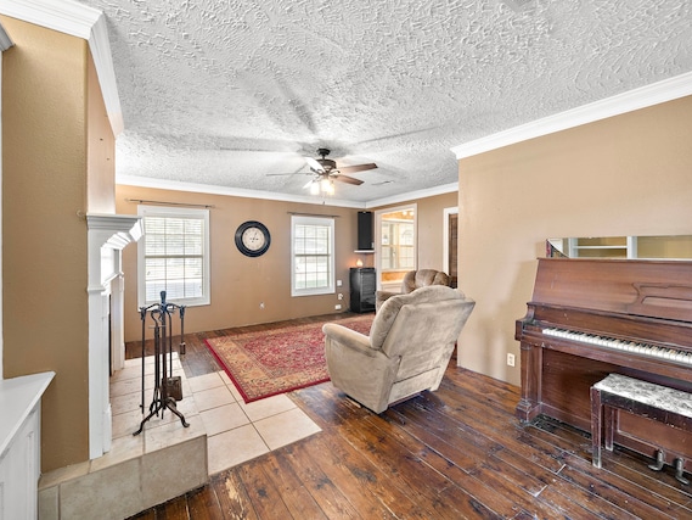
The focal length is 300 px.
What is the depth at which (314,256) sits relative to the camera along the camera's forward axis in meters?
6.23

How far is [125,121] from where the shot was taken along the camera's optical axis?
8.32 feet

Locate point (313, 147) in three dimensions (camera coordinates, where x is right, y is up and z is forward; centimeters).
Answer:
(-36, 120, 319)

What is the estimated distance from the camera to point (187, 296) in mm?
4842

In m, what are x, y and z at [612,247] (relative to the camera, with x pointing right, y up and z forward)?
(2.03, 0.09, 2.35)

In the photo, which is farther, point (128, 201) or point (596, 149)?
point (128, 201)

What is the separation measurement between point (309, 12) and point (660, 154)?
8.39 ft

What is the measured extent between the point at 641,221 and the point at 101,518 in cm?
377

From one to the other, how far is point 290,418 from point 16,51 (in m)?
2.64

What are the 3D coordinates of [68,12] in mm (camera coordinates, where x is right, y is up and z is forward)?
(-1258, 1118, 1314)

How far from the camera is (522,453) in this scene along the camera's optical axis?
6.54 ft

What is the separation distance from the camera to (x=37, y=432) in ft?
4.28

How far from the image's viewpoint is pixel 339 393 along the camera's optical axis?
2.83 meters

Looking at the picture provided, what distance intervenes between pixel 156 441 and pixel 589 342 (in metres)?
2.71

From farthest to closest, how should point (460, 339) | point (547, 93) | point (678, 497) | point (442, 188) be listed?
point (442, 188), point (460, 339), point (547, 93), point (678, 497)

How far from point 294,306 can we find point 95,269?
182 inches

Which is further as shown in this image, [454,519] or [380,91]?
[380,91]

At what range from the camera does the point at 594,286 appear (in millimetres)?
2210

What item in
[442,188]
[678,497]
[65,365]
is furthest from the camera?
[442,188]

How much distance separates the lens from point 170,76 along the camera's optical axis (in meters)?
1.91

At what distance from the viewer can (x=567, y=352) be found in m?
2.14

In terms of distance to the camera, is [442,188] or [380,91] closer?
[380,91]

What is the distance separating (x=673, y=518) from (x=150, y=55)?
3685mm
